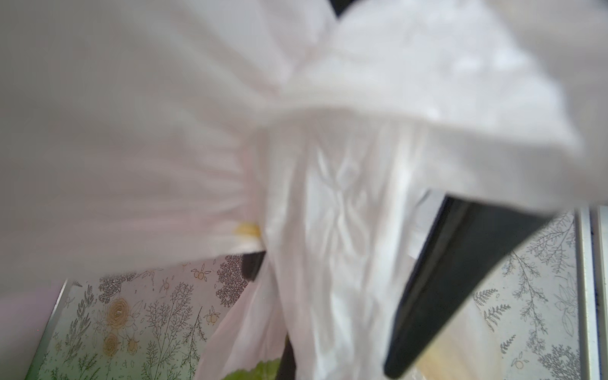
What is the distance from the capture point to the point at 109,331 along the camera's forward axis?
1.307 ft

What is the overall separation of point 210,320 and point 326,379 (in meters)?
0.36

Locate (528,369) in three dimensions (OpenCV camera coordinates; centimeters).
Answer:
(24.9, 18.5, 28.0)

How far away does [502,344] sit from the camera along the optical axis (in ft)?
0.95

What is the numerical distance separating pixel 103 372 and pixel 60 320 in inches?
4.77

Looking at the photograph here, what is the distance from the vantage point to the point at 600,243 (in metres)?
0.30

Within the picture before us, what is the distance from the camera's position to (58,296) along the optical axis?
442 mm

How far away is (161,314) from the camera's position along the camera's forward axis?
1.271 ft

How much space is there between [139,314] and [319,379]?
1.436ft

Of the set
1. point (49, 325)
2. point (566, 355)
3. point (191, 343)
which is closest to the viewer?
point (566, 355)

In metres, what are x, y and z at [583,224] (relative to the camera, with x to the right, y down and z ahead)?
(0.335, 0.039, 0.304)

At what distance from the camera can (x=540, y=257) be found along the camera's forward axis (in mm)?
305

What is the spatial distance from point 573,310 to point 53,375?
0.72m

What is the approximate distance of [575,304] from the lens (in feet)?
0.94

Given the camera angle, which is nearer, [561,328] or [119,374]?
[561,328]

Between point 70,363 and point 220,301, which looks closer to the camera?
point 220,301

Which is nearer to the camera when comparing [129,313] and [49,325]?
[129,313]

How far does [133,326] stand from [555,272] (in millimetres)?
573

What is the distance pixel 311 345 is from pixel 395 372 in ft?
0.07

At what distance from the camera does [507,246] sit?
4.8 centimetres

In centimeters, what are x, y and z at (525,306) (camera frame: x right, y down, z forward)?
(25.9, 12.7, 29.6)

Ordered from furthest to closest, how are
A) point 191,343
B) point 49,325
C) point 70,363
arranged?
point 49,325 > point 70,363 > point 191,343

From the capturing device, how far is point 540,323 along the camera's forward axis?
0.947ft
